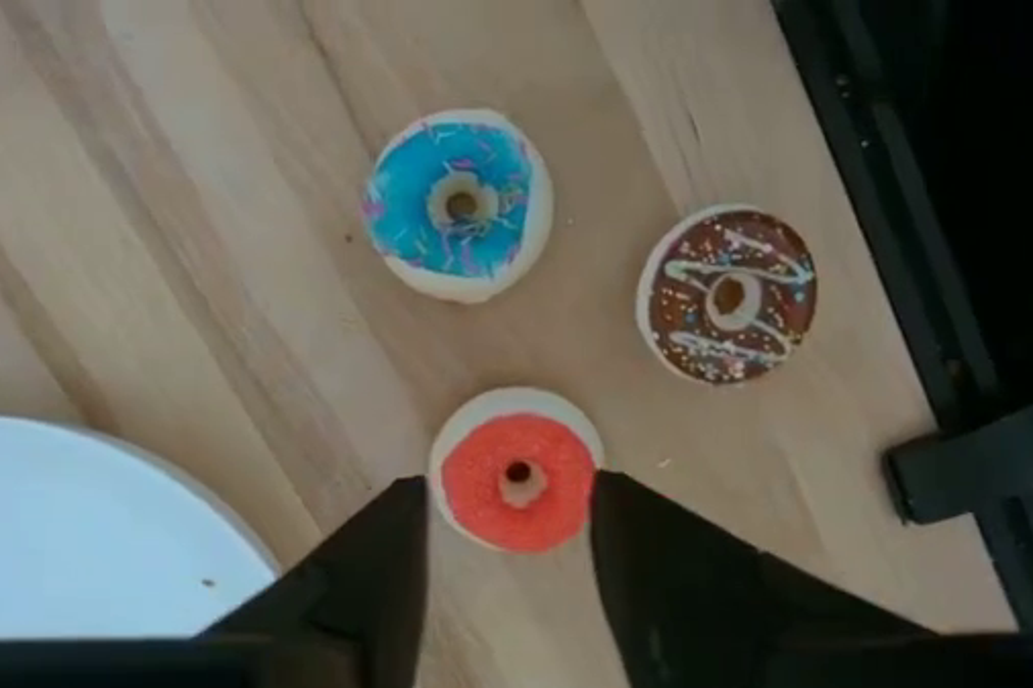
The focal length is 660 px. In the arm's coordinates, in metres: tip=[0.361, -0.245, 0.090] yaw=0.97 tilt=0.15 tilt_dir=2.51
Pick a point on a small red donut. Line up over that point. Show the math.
Small red donut: pixel (517, 484)
Going straight down, the gripper lands at: (475, 378)
Error right in the image ≈ 0.010 m
Error up in the image ≈ -0.026 m
Image right, in the arm's axes = (cos(yaw), sin(yaw)) = (cos(0.97), sin(0.97)) = (0.565, 0.825)
Image up, in the arm's axes = (-sin(yaw), cos(yaw)) = (-0.825, 0.565)
Move = error right × image right + error up × image up = 0.010 × (0.565, 0.825) + (-0.026) × (-0.825, 0.565) = (0.027, -0.006) m
Goal = tip + move = (0.361, -0.245) + (0.027, -0.006) = (0.388, -0.251) m
Distance to move = √(0.027² + (-0.006)²) = 0.028 m
Already lined up (within 0.02 m)? 0.028 ≥ 0.02, so no
